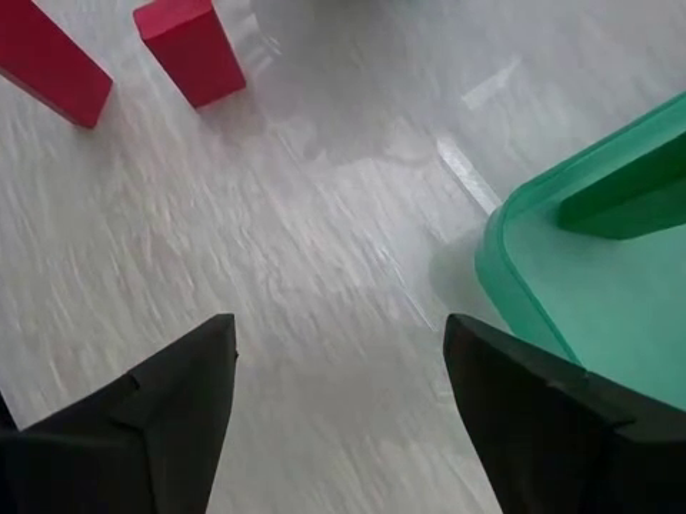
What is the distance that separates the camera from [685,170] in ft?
0.458

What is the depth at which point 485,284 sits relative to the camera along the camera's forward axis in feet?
0.696

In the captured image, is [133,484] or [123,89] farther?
[123,89]

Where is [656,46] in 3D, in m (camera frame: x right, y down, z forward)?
(0.148, -0.100, 0.232)

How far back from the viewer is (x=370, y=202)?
0.744 feet

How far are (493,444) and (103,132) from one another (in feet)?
0.771

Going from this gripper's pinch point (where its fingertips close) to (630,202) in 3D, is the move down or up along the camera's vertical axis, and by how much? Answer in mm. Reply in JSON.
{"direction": "up", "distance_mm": 38}

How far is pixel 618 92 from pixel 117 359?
27.5cm

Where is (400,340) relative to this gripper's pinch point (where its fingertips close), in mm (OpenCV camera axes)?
(26, 20, 109)

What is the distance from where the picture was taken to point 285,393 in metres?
0.217

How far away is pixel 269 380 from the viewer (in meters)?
0.218

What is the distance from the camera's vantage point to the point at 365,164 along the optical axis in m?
0.229

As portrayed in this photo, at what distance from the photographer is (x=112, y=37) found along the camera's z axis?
0.785ft

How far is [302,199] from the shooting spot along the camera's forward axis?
228 millimetres

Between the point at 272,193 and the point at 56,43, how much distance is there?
0.115 m

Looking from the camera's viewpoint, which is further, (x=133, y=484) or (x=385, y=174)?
(x=385, y=174)

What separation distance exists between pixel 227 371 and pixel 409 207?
0.151 meters

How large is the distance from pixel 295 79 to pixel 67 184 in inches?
5.17

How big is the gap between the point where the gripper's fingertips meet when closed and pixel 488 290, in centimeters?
11.9

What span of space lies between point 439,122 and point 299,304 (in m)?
0.112

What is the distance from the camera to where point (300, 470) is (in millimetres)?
213

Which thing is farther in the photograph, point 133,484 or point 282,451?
point 282,451

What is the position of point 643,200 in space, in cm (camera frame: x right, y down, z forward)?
(10.0, -1.9, 16.3)

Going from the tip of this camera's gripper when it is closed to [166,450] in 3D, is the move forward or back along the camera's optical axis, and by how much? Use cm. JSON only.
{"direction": "back", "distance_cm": 4.5}

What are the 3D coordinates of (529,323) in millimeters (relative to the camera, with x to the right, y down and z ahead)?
(67, 24, 174)
